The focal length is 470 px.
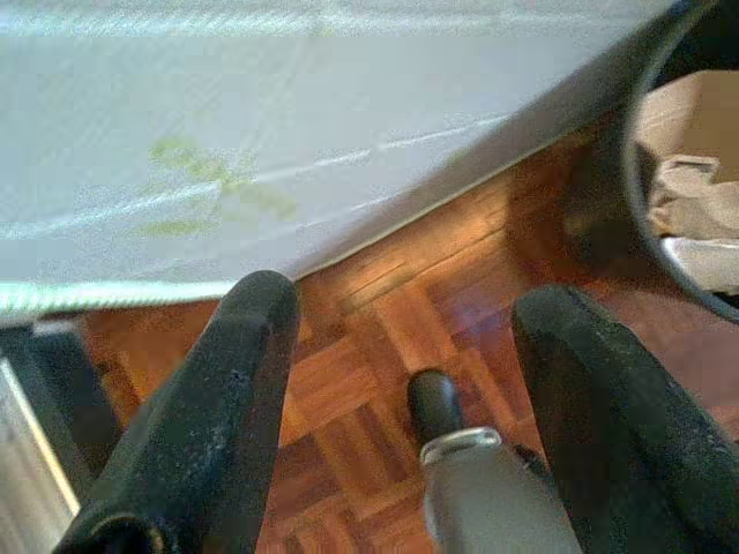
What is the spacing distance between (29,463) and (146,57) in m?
0.71

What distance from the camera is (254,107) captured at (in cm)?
17.6

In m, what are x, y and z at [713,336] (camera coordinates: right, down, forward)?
(0.475, 0.077, 0.636)

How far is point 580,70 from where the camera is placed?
14.15 inches

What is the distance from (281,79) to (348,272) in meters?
0.52

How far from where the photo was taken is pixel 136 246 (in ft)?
0.81

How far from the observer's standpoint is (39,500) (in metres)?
0.61

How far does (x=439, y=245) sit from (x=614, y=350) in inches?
23.66

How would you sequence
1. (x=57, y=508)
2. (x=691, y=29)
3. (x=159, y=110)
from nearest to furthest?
(x=159, y=110) < (x=691, y=29) < (x=57, y=508)

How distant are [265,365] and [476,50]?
0.22 meters

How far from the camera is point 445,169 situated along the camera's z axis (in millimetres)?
459

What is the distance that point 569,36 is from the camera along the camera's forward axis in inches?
11.31

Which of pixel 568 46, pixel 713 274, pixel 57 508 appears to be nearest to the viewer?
pixel 568 46

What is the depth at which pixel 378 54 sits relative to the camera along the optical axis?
18.6cm

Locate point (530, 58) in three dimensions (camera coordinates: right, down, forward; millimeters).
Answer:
(100, -139, 286)

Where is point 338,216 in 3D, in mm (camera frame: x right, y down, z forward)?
(-29, -58, 420)

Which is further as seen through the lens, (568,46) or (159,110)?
(568,46)

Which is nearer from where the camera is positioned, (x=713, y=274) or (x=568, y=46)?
(x=568, y=46)

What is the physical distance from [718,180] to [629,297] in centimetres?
23.5

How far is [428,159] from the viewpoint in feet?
1.28

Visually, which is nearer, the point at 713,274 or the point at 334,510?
the point at 713,274

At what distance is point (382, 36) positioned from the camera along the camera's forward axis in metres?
0.18
